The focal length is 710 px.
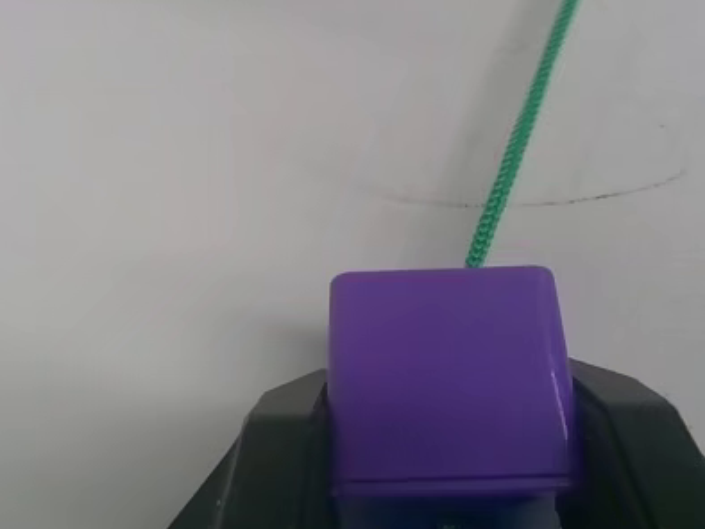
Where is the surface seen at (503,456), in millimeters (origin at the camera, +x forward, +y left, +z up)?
(74, -16, -21)

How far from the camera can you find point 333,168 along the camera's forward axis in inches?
5.14

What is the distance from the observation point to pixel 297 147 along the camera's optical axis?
0.436 ft

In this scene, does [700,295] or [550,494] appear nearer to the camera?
[550,494]

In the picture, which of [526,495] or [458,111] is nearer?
[526,495]

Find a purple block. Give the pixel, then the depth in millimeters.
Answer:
[450,377], 79 millimeters

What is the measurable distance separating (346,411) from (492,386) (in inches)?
0.66

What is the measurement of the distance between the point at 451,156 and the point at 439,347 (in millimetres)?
57

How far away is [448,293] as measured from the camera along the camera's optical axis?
0.085 m

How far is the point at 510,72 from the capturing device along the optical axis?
136 mm

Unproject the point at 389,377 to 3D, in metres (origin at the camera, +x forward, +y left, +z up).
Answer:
(0.080, -0.004, -0.013)

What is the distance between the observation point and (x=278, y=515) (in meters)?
0.063

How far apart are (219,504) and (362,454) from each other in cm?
1.7

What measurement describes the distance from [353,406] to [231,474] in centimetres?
1.7

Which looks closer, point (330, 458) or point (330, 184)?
point (330, 458)

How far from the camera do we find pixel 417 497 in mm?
74

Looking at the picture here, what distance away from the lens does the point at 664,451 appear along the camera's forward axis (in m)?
0.065

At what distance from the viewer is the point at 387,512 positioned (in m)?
0.078
